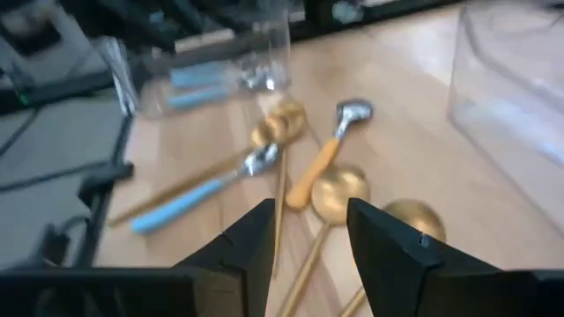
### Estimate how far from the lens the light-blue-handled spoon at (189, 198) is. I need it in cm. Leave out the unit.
27.3

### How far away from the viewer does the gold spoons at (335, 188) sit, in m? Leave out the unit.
0.235

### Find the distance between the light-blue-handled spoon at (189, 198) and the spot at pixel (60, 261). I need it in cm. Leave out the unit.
10.7

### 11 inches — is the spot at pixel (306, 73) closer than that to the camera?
no

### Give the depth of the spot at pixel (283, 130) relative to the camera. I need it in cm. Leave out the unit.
30.9

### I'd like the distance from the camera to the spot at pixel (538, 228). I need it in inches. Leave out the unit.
8.0

